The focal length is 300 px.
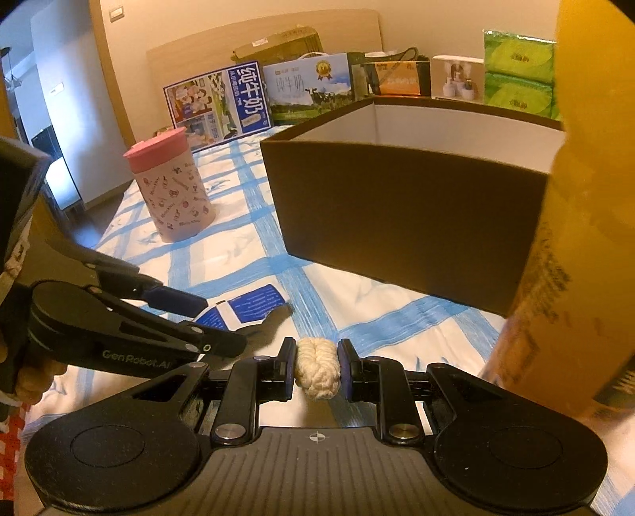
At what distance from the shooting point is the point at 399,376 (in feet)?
0.293

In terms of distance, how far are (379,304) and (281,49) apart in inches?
55.26

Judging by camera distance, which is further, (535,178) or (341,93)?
(341,93)

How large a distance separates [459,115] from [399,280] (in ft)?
0.843

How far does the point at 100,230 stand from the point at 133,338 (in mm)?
2446

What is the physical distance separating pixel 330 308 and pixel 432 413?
0.155 m

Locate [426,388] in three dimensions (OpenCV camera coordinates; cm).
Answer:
(3.7, 3.9, 9.1)

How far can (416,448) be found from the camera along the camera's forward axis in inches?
2.24

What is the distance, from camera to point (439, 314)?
0.212m

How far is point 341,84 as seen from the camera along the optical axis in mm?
657

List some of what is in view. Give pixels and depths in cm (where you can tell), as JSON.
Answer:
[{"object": "open brown box", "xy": [413, 214], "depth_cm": 18.9}, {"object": "cream knitted hair tie", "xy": [317, 373]}]

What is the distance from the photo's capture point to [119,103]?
115.4cm

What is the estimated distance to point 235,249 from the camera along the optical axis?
1.046 ft

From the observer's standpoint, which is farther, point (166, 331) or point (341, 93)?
point (341, 93)

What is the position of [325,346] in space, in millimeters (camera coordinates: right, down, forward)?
(4, 36, 146)

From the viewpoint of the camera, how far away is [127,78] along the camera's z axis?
1.085 m

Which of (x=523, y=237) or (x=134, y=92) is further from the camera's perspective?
(x=134, y=92)

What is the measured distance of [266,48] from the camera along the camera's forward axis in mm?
1083
